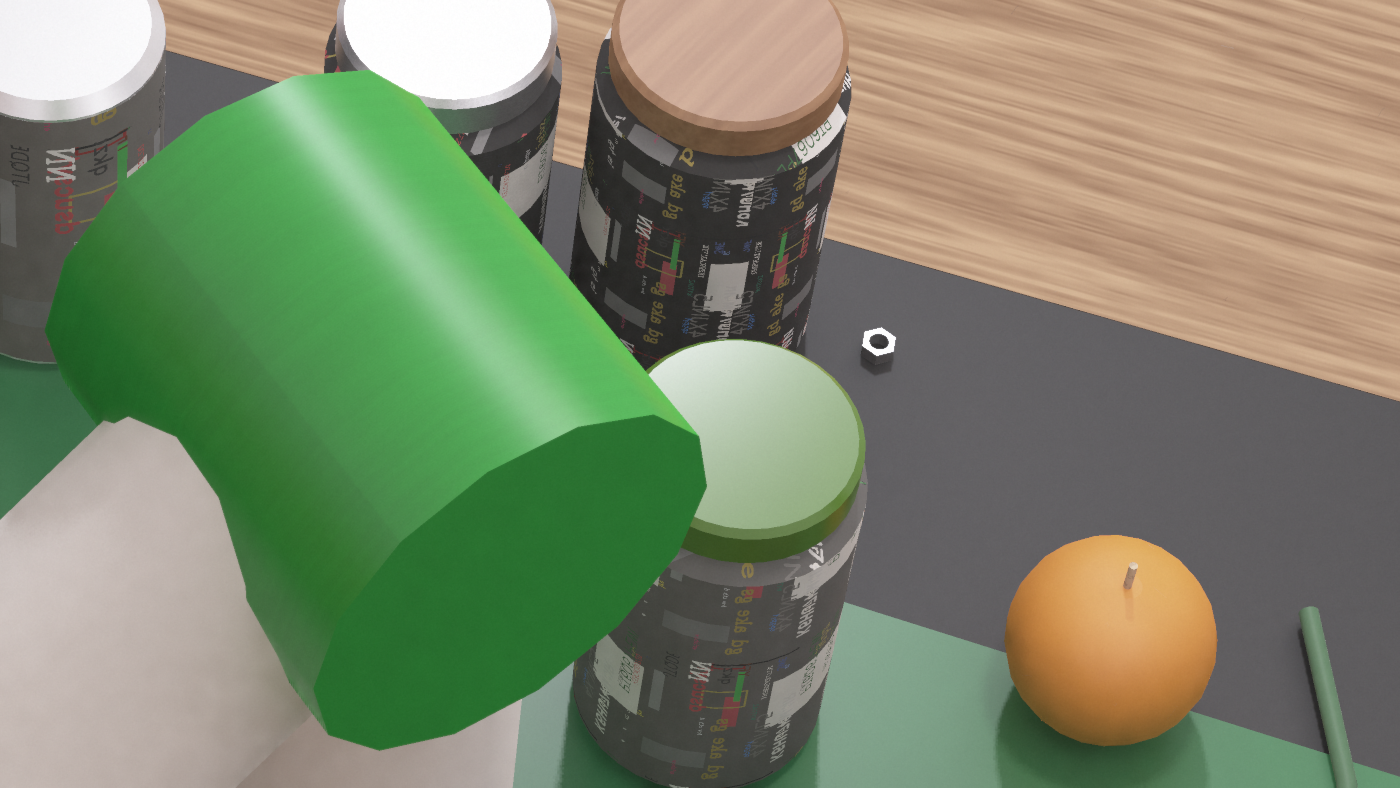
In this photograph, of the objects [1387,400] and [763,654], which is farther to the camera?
[1387,400]

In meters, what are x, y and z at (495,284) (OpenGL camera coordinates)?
(-0.040, 0.021, -0.927)

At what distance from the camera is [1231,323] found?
100.30 inches

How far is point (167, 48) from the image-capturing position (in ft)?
8.485

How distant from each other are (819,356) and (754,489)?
7.88 inches

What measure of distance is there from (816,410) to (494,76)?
0.484ft

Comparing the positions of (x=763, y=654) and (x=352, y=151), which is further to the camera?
(x=763, y=654)

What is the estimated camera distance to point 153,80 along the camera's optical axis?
4.466ft

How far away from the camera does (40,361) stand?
4.705ft

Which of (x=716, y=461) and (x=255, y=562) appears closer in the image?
(x=255, y=562)

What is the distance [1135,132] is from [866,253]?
3.741 feet

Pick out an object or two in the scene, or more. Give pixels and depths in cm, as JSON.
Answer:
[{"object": "jar", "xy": [710, 170], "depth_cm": 136.9}]

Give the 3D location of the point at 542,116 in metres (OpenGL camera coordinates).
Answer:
(-0.045, 0.080, -1.383)

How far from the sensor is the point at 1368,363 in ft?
8.336

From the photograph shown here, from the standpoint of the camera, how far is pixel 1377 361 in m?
2.542

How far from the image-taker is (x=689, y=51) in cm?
137.0

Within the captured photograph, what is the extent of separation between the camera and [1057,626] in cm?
136.1

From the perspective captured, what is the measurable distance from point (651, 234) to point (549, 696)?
13.8 centimetres
